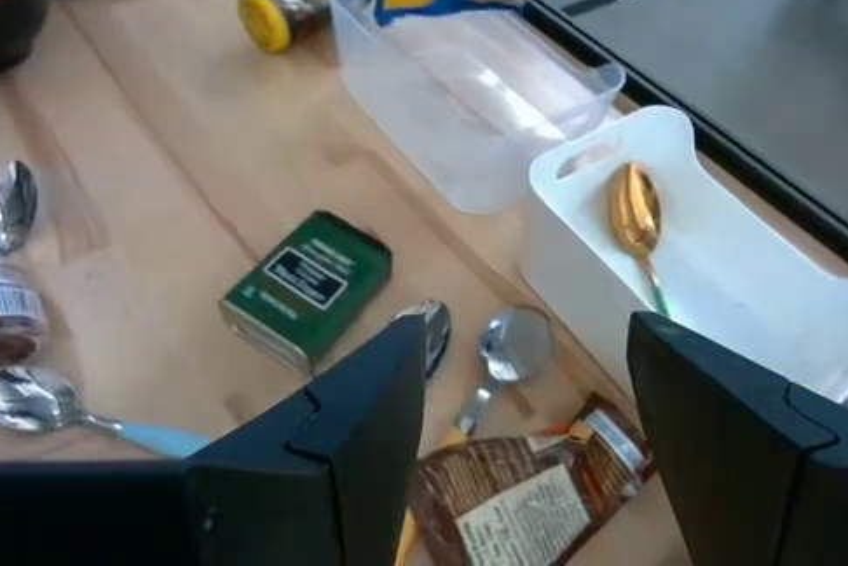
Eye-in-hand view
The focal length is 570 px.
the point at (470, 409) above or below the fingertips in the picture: below
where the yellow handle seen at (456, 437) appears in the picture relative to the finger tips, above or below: below
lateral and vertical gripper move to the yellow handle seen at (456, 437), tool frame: 2.7 centimetres left, 14.4 centimetres down
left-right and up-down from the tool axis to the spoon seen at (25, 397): 23.5 centimetres left, 10.8 centimetres down
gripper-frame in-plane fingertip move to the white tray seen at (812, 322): 19.6 centimetres right, 11.3 centimetres down
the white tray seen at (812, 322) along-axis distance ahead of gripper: 22.5 centimetres
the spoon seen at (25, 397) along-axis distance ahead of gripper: 13.6 centimetres
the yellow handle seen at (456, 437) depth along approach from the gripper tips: 15.3 centimetres
